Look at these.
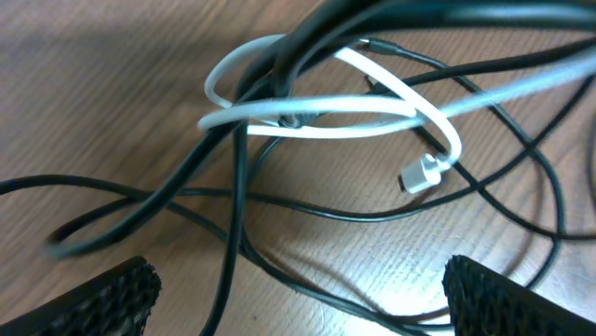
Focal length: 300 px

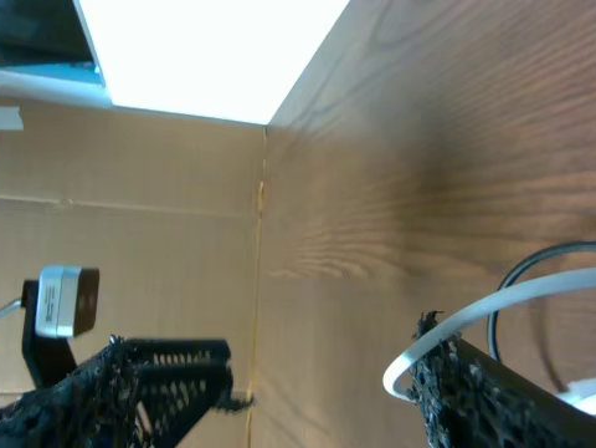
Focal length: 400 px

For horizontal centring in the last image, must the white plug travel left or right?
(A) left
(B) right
(B) right

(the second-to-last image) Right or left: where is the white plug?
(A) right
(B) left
(A) right

